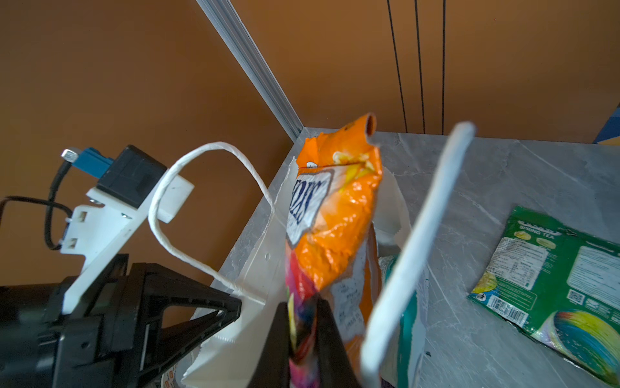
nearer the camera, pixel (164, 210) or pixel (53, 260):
pixel (164, 210)
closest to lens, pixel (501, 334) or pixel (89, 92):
pixel (501, 334)
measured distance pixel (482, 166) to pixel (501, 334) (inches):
10
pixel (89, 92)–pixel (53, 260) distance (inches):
11
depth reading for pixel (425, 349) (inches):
12
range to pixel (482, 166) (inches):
16
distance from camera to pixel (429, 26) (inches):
13
